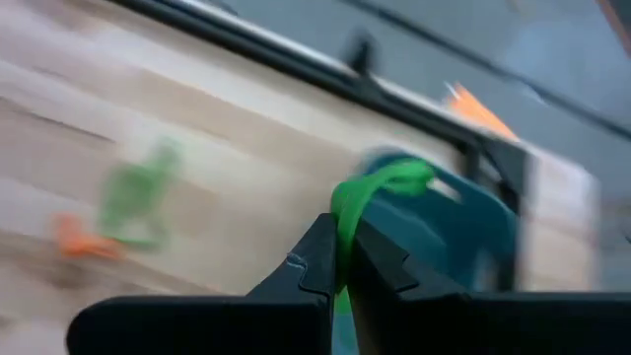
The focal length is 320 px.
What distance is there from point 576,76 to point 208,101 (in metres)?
2.216

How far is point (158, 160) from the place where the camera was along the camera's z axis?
0.905 ft

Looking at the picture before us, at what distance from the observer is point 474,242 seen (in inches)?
11.20

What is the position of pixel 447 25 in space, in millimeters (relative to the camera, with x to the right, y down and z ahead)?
(691, -782, 1631)

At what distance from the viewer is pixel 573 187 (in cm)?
38.9

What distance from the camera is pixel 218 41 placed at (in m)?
0.316

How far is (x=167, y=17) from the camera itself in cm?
30.5

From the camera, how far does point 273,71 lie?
32.8 centimetres

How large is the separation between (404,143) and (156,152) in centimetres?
24.5

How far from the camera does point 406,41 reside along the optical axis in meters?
1.533

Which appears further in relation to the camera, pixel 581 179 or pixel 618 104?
pixel 618 104

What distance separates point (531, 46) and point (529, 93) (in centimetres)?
31.4

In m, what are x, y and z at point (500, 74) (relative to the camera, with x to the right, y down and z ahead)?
(0.965, -0.528, 1.630)

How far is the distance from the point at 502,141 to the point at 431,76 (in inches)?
50.60

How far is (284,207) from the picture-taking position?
0.293 metres

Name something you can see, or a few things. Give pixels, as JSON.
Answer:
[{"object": "green rubber band", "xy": [353, 197]}]

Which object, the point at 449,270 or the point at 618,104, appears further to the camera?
the point at 618,104

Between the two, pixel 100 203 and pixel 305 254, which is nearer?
pixel 305 254
